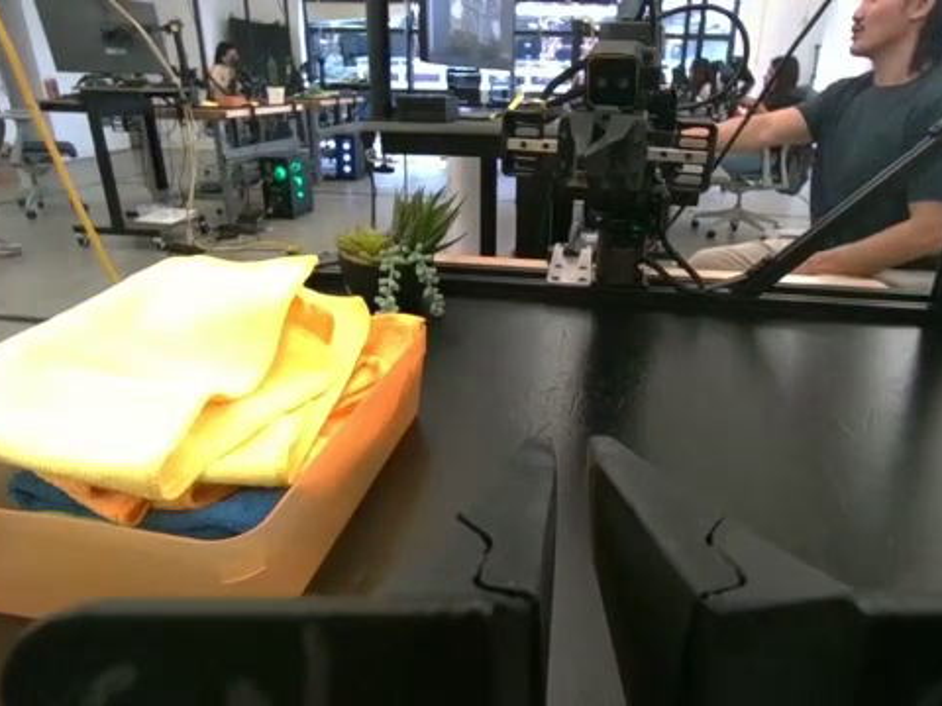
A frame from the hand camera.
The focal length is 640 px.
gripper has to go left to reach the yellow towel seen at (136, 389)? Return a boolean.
true
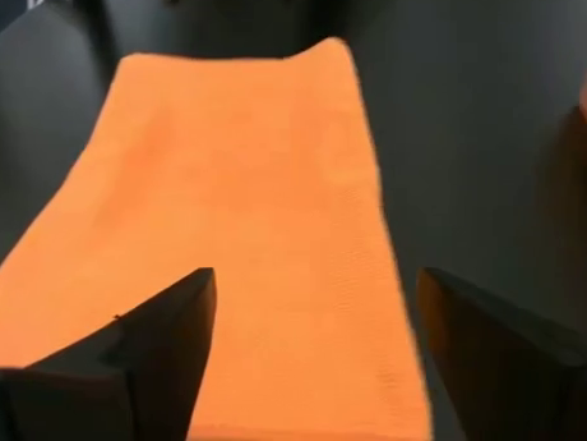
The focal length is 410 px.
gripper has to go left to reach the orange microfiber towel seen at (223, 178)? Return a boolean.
true
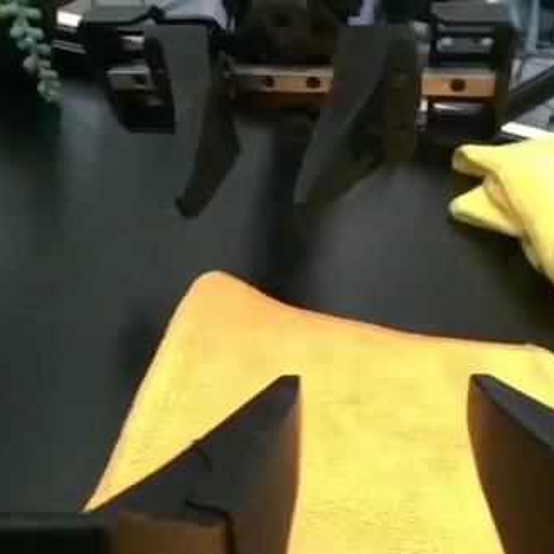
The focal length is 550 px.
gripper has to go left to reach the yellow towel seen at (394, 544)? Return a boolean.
false
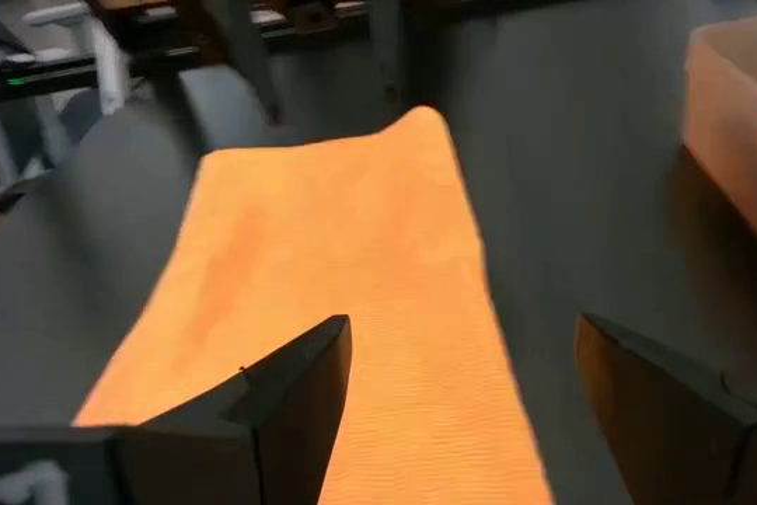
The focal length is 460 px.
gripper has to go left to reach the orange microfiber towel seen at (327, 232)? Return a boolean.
true
